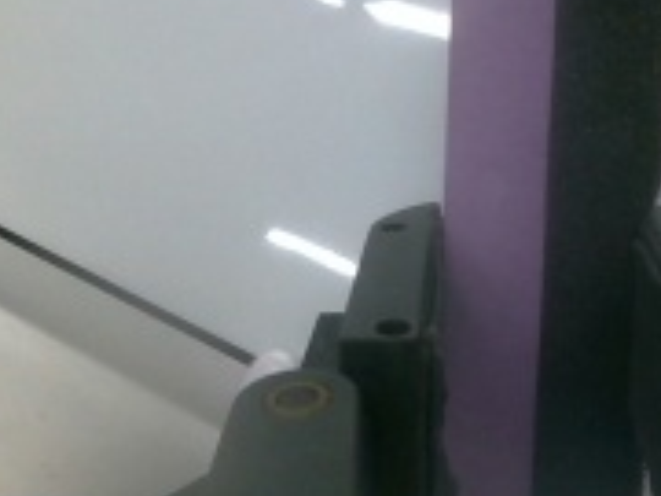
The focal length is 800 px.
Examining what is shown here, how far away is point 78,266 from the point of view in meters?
0.23

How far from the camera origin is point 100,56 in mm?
238

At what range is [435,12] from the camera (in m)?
0.19

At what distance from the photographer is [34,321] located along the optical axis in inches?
10.12

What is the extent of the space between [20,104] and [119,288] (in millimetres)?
67

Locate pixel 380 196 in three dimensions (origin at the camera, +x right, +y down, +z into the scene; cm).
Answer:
(1.3, -1.2, 19.4)

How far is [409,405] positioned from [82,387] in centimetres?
17.6

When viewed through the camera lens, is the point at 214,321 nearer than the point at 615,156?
No

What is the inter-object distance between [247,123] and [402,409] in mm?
145

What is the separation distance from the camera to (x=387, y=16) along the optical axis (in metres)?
0.20

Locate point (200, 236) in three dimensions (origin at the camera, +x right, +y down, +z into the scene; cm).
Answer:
(-3.3, -0.3, 21.5)

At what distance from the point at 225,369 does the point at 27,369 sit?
0.06 metres

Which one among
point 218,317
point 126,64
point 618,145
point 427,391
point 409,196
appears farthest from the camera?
point 126,64

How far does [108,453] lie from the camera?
0.22 meters

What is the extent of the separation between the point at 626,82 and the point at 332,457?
67 mm

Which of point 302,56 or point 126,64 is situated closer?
point 302,56

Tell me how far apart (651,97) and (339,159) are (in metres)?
0.10

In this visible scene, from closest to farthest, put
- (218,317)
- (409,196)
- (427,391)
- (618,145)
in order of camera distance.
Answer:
(427,391) → (618,145) → (409,196) → (218,317)

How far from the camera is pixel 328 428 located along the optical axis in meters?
0.07

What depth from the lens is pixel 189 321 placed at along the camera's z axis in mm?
214

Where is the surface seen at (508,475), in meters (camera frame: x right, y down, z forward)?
(0.026, 0.033, 0.114)

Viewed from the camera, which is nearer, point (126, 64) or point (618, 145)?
point (618, 145)

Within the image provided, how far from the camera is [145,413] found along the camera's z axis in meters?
0.23
